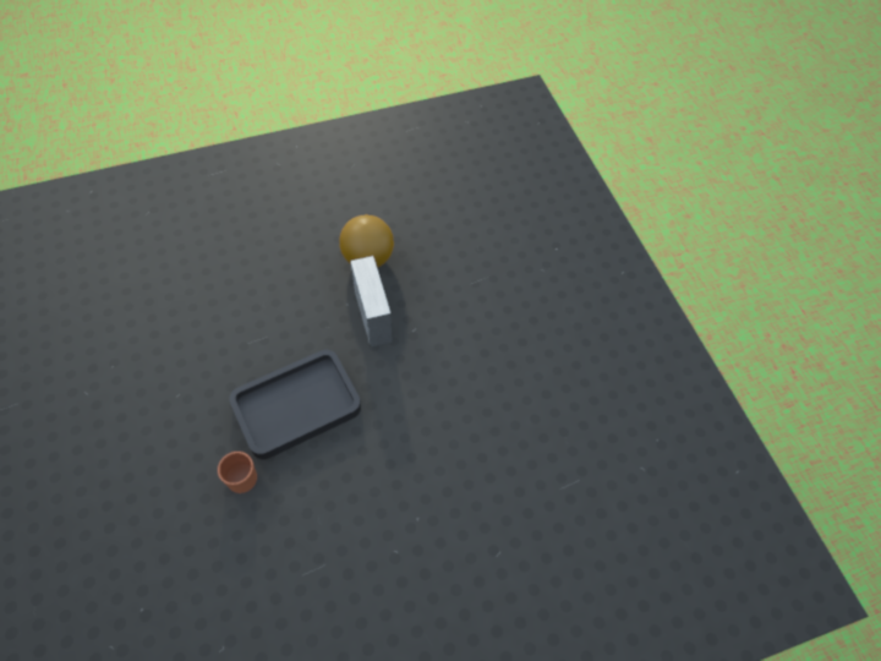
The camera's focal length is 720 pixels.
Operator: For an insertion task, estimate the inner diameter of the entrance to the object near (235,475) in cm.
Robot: 3
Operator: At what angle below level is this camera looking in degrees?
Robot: 59
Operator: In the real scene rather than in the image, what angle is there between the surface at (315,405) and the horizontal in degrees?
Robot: 0
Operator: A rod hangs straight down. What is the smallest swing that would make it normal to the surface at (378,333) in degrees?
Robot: 90
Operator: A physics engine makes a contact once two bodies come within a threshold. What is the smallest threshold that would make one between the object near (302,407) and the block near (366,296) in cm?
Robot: 4
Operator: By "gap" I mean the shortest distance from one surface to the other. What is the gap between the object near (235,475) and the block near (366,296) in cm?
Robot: 19
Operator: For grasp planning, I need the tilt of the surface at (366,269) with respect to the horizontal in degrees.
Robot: 0
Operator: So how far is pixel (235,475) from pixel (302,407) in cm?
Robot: 10
